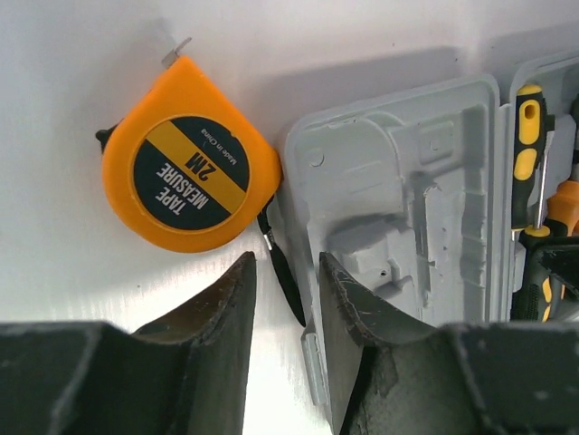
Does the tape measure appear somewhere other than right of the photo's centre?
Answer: Yes.
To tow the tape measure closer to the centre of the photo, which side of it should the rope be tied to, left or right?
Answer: Right.
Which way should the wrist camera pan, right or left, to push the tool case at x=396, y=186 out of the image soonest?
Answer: Left.
